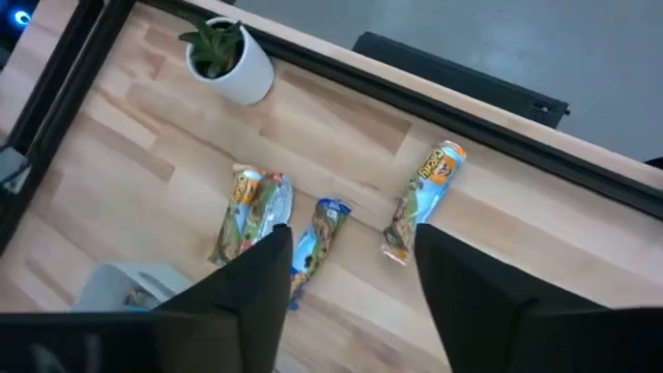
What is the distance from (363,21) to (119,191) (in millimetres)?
1163

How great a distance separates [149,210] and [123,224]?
0.04m

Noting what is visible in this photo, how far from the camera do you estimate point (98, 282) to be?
1.194ft

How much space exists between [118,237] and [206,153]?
16.8cm

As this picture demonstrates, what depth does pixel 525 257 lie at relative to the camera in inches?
12.76

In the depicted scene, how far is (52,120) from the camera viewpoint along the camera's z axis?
48.9 cm

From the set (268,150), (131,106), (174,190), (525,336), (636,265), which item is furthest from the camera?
(131,106)

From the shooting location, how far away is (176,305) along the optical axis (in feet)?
0.19

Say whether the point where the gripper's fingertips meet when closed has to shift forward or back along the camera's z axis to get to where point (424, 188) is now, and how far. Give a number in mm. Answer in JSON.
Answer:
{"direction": "forward", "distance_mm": 232}

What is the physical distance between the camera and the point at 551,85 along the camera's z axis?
1.11m

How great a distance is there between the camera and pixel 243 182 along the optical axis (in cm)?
38.4

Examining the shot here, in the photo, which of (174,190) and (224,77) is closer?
(224,77)

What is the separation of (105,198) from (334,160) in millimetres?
329

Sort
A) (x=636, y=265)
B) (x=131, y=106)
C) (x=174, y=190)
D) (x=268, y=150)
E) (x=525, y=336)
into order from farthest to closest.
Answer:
(x=131, y=106) → (x=174, y=190) → (x=268, y=150) → (x=636, y=265) → (x=525, y=336)

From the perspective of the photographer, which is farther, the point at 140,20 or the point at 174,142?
the point at 140,20

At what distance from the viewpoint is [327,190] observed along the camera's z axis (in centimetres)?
38.4

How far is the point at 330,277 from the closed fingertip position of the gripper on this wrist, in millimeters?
274

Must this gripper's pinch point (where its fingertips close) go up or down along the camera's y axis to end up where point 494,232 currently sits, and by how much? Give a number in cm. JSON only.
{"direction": "down", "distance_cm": 3.0}

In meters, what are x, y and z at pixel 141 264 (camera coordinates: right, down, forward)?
(-0.214, 0.092, 0.382)

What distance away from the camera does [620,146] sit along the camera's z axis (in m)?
1.04

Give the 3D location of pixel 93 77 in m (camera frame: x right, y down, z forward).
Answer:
(-0.351, -0.159, 0.497)

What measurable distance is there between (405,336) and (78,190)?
1.576 ft

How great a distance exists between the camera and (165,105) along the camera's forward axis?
46.0 cm

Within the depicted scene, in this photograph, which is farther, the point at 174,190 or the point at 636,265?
the point at 174,190

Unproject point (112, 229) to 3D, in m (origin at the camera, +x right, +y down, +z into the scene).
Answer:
(-0.294, 0.062, 0.453)

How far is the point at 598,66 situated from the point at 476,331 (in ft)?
4.53

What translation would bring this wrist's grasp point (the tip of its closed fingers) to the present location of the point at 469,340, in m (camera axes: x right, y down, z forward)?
(0.021, 0.017, -0.033)
